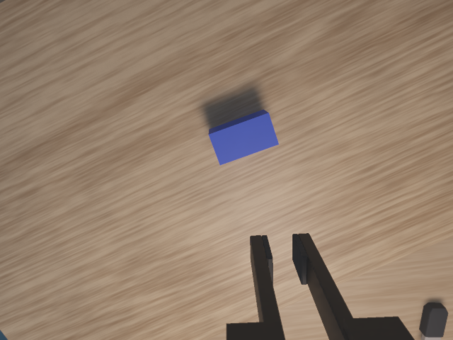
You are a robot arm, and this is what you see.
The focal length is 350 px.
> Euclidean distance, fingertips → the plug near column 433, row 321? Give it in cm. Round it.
That's about 40 cm.
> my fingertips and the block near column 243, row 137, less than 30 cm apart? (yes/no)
Yes
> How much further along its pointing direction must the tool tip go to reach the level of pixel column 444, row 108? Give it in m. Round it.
It's 0.24 m.
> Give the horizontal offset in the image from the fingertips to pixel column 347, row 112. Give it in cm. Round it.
Looks like 11 cm right.
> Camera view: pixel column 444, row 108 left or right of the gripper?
For pixel column 444, row 108, it's right.
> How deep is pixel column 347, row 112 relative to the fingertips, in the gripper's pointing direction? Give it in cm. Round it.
Looks like 24 cm.
